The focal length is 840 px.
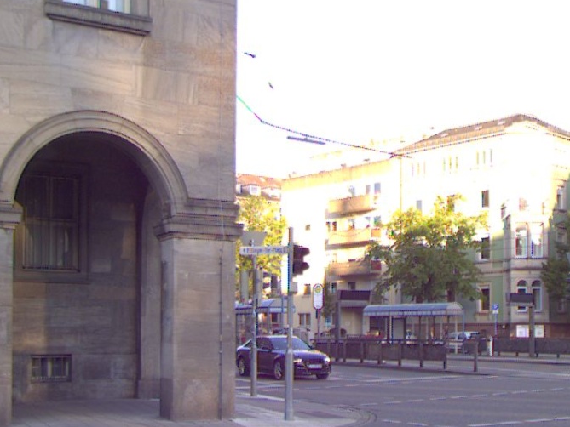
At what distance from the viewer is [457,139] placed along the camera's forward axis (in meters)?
67.6

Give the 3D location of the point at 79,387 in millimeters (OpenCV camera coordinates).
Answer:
(-4237, 3463, 17247)

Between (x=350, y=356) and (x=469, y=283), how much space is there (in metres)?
29.8

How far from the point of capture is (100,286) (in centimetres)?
1772

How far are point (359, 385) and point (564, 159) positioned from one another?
4916cm

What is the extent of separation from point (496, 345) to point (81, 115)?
36125mm

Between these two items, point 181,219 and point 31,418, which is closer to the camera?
point 31,418

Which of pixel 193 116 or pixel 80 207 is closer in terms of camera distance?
pixel 193 116

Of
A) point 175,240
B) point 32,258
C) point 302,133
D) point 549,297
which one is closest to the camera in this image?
point 175,240

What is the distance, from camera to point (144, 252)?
59.3 ft

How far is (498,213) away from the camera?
2530 inches

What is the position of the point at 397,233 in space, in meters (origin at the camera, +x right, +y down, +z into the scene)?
(8.50, 1.49, 63.18)

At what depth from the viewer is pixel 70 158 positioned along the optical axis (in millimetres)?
17685

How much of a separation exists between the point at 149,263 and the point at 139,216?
38.7 inches

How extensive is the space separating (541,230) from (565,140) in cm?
905

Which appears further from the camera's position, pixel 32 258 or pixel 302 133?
pixel 302 133

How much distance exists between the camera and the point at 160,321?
49.5 feet

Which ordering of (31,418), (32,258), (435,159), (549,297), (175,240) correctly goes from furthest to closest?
(435,159) → (549,297) → (32,258) → (175,240) → (31,418)

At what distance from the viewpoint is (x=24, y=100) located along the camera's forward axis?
45.9ft

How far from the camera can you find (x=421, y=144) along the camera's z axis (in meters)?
70.3

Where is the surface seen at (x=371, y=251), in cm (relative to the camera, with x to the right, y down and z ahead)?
(670, 285, 6434)

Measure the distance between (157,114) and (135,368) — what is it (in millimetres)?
5617

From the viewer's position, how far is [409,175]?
7140cm
